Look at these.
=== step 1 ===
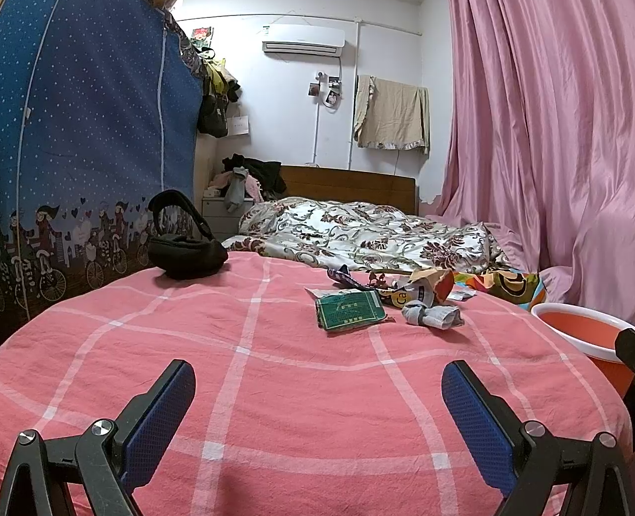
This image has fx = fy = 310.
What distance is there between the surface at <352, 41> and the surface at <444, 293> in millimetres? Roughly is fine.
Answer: 3286
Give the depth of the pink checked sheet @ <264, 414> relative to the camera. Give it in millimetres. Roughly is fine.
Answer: 142
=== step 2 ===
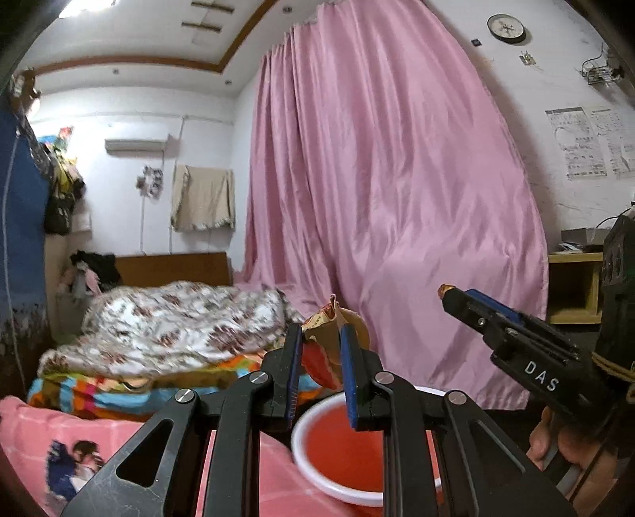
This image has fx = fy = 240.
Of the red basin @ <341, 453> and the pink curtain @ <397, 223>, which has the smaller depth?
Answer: red basin
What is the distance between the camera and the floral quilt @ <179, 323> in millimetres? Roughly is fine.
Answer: 939
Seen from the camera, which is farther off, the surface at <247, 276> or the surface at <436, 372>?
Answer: surface at <247, 276>
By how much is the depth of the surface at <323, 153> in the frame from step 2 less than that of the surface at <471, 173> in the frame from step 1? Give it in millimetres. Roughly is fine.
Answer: 409
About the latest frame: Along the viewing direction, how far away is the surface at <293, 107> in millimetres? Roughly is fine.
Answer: 1443
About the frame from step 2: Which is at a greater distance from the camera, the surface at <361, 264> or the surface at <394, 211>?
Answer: surface at <361, 264>
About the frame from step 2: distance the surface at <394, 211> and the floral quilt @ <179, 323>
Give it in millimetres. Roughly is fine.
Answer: 993
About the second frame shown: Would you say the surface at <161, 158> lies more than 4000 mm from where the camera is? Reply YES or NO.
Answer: NO
